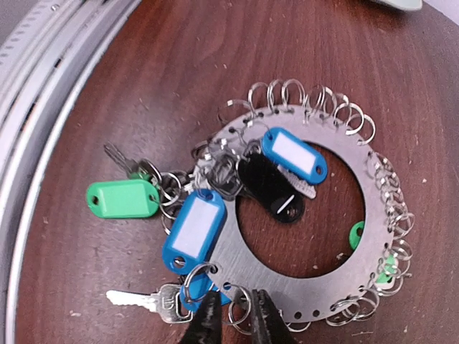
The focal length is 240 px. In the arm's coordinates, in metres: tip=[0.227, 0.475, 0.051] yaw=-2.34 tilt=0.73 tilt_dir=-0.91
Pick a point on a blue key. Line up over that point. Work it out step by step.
Blue key: pixel (199, 286)
Where the gripper would land: (229, 288)
Gap right in the picture ~ -0.017 m
Gap up in the picture ~ 0.002 m
Picture right, in the arm's axes = (cos(yaw), sin(yaw)) = (cos(-2.34), sin(-2.34)) = (-0.696, -0.718)
Picture up, in the arm's axes = (-sin(yaw), cos(yaw)) = (0.718, -0.696)
Move = gap right * picture right + gap up * picture up = -0.017 * (-0.696, -0.718) + 0.002 * (0.718, -0.696) = (0.013, 0.011) m
Target = tip + move = (0.227, 0.475) + (0.013, 0.011) = (0.240, 0.486) m
Length of the move = sqrt(0.013**2 + 0.011**2) = 0.017 m
Lined up to begin with (within 0.02 m)? 0.017 < 0.02, so yes
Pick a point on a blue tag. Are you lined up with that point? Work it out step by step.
Blue tag: pixel (281, 146)
Where the gripper would land: (229, 288)
Gap right in the picture ~ 0.031 m
Gap up in the picture ~ 0.082 m
Picture right, in the arm's axes = (cos(yaw), sin(yaw)) = (cos(-2.34), sin(-2.34)) = (-0.696, -0.718)
Picture up, in the arm's axes = (-sin(yaw), cos(yaw)) = (0.718, -0.696)
Move = gap right * picture right + gap up * picture up = 0.031 * (-0.696, -0.718) + 0.082 * (0.718, -0.696) = (0.037, -0.079) m
Target = tip + move = (0.227, 0.475) + (0.037, -0.079) = (0.264, 0.396) m
Length of the move = sqrt(0.037**2 + (-0.079)**2) = 0.087 m
Lined up (within 0.02 m)? 0.087 >= 0.02, so no
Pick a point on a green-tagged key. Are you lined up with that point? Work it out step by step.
Green-tagged key: pixel (133, 198)
Where the gripper would land: (229, 288)
Gap right in the picture ~ -0.054 m
Gap up in the picture ~ 0.049 m
Picture right, in the arm's axes = (cos(yaw), sin(yaw)) = (cos(-2.34), sin(-2.34)) = (-0.696, -0.718)
Picture up, in the arm's axes = (-sin(yaw), cos(yaw)) = (0.718, -0.696)
Move = gap right * picture right + gap up * picture up = -0.054 * (-0.696, -0.718) + 0.049 * (0.718, -0.696) = (0.073, 0.005) m
Target = tip + move = (0.227, 0.475) + (0.073, 0.005) = (0.300, 0.480) m
Length of the move = sqrt(0.073**2 + 0.005**2) = 0.073 m
Lined up (within 0.02 m)? 0.073 >= 0.02, so no
